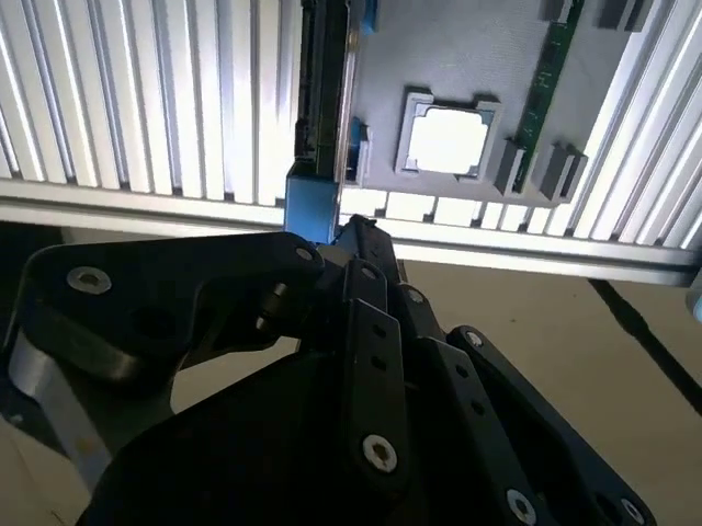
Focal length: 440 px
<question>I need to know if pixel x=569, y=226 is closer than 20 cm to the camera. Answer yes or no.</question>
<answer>no</answer>
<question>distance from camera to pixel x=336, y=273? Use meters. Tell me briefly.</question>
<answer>Pixel x=336, y=273 is at a depth of 0.124 m.</answer>
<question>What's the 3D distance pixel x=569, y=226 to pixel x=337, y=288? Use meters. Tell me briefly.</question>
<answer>Straight-line distance, pixel x=569, y=226 to pixel x=337, y=288: 0.307 m.</answer>
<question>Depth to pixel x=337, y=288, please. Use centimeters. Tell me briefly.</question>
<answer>The distance between the lens and pixel x=337, y=288 is 11.5 cm.</answer>
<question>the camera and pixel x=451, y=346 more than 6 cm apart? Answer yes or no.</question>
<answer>yes</answer>
